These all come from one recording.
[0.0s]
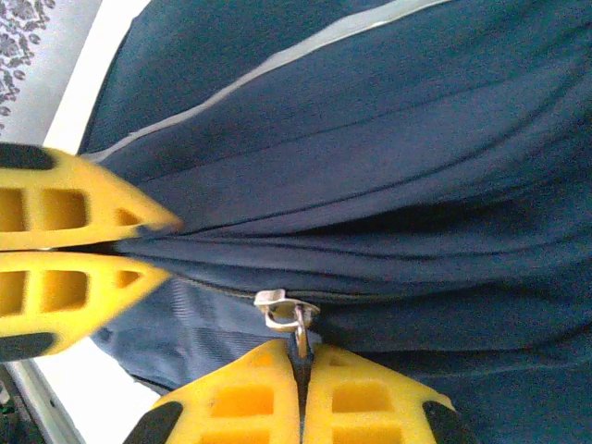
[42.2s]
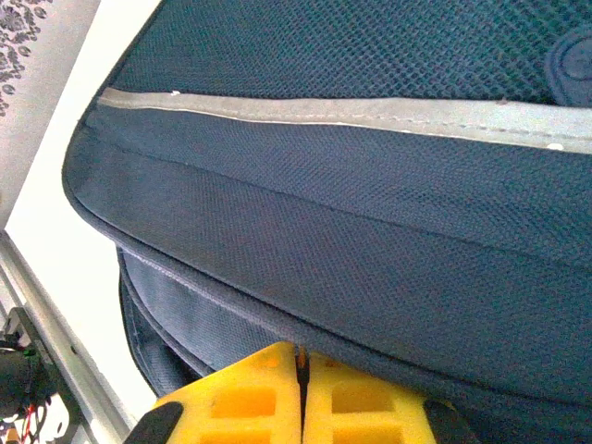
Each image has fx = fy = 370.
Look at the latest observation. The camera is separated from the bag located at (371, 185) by 0.081 meters.
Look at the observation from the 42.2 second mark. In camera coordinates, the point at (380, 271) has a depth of 0.075 meters.
